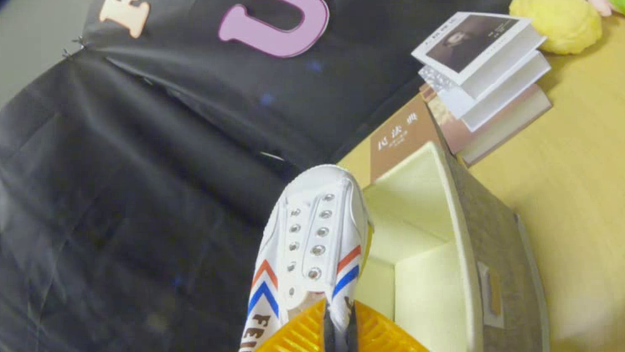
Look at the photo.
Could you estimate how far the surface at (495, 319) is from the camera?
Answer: Maybe 4.0 inches.
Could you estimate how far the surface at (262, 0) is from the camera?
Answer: Maybe 28.0 inches.
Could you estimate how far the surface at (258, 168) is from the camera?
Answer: Maybe 39.9 inches.
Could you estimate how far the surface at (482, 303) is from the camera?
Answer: Maybe 4.0 inches.
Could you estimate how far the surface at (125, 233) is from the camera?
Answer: Maybe 25.4 inches.
